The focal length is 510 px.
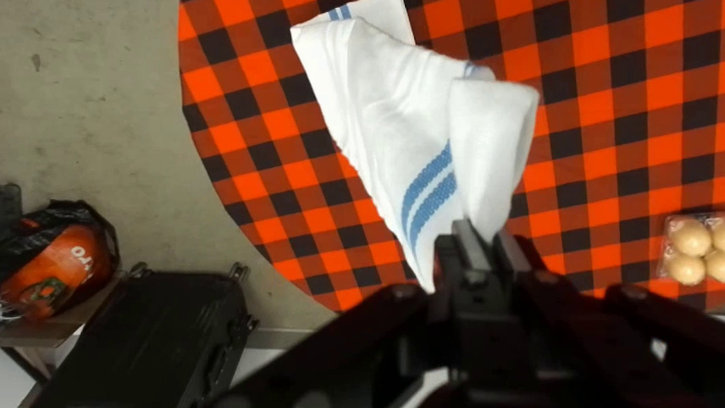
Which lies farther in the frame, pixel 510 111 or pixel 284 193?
pixel 284 193

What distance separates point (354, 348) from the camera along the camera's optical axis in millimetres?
101

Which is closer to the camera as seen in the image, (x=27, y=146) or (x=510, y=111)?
(x=510, y=111)

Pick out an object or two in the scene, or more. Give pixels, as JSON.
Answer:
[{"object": "towel", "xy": [384, 80]}]

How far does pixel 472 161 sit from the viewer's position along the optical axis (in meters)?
0.154

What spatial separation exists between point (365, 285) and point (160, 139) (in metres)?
1.037

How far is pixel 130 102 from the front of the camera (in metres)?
1.534

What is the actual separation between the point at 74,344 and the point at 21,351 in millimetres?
330

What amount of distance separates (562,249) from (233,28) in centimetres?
55.4

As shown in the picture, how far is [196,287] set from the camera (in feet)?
5.947

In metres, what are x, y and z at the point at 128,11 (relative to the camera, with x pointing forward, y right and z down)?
(1.382, -0.626, -0.516)

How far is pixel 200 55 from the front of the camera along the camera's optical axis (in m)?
0.666

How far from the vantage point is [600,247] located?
0.738 meters

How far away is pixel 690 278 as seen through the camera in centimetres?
69.2

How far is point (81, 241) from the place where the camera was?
1.748 m

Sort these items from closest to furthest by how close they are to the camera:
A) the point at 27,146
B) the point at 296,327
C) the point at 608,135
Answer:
the point at 608,135 < the point at 27,146 < the point at 296,327

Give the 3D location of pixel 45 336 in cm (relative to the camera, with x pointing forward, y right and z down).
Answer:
(167.4, -101.0, 42.3)

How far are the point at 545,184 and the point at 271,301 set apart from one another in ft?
4.624
